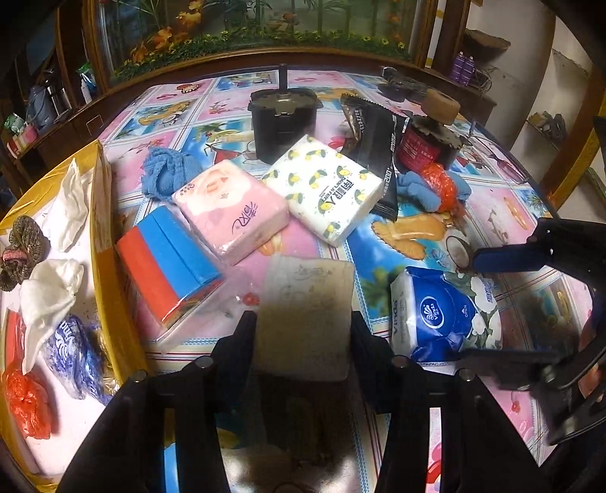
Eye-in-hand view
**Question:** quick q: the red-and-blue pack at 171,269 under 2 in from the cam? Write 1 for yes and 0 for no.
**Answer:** 0

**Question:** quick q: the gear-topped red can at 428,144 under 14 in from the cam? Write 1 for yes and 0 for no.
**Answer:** 1

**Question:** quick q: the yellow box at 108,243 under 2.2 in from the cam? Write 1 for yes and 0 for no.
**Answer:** 0

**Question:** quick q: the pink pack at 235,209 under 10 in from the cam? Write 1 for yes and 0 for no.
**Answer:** 1

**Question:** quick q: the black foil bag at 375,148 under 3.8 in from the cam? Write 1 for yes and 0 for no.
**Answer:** 0

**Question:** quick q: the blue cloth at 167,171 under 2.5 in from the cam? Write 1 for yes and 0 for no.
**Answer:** 0

